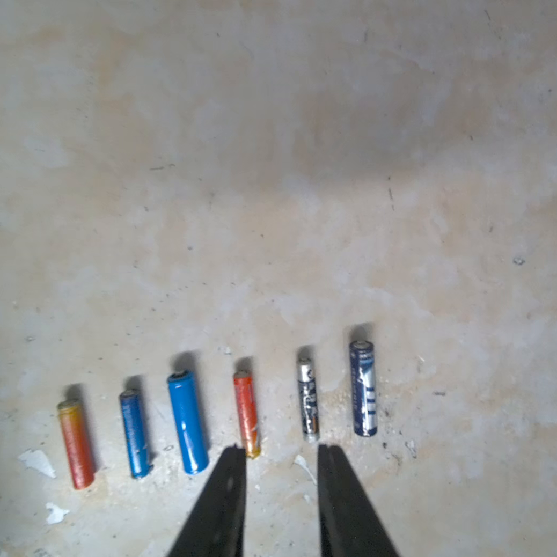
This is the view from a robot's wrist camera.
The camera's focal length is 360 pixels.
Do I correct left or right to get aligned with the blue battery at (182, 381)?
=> Left
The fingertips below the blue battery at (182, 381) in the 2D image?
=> Yes
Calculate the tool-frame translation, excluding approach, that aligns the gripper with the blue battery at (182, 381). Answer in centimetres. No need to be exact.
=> Left: 4 cm, down: 5 cm
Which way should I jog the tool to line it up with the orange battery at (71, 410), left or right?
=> Left
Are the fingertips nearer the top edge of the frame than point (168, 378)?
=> No
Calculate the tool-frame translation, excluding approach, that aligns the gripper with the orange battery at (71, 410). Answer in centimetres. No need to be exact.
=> Left: 10 cm, down: 6 cm
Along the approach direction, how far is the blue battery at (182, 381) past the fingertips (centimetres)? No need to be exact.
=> 8 cm
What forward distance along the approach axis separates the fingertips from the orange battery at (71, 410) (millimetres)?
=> 70 mm
